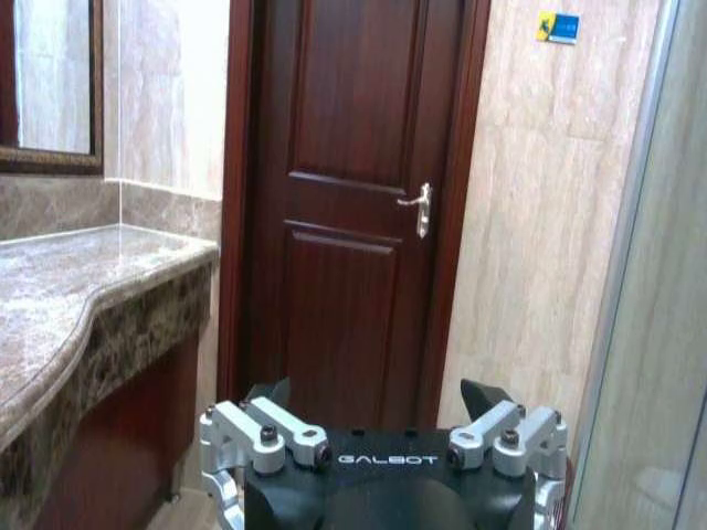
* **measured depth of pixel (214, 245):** 131 centimeters
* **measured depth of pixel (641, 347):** 120 centimeters
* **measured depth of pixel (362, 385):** 146 centimeters
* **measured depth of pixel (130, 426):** 100 centimeters
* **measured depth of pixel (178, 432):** 132 centimeters
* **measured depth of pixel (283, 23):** 129 centimeters
